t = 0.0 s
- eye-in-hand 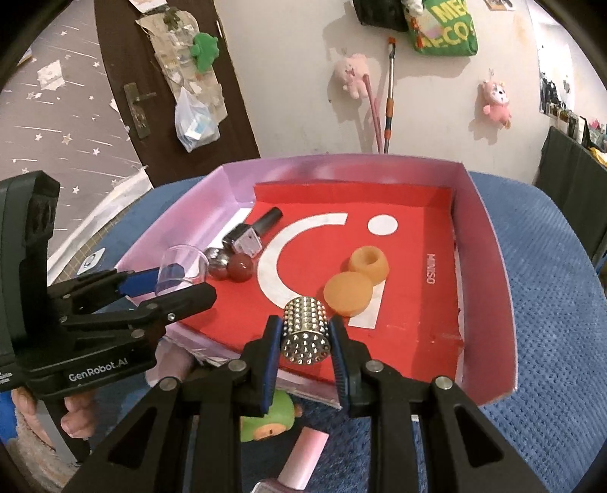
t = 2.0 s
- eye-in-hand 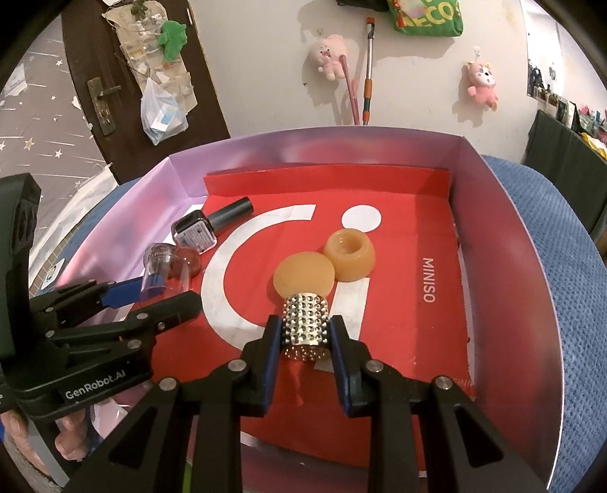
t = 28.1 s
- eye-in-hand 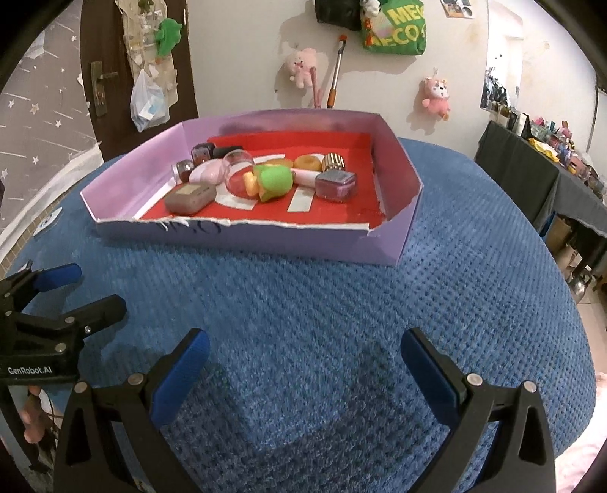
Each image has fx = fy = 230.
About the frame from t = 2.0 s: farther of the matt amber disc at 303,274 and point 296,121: Point 296,121
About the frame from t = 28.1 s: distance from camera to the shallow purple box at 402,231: 5.5 inches
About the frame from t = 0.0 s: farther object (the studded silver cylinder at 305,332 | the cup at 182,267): The cup
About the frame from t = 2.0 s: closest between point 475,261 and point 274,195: Point 475,261
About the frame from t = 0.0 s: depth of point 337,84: 37.5 inches
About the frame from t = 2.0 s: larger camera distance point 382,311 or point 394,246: Point 394,246
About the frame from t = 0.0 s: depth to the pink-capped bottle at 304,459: 3.9 inches
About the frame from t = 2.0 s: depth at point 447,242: 5.9 inches
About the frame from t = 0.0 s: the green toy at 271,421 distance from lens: 4.1 inches
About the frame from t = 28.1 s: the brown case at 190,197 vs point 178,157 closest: The brown case at 190,197
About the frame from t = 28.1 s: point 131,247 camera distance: 7.5 inches
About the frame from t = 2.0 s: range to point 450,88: 28.3 inches
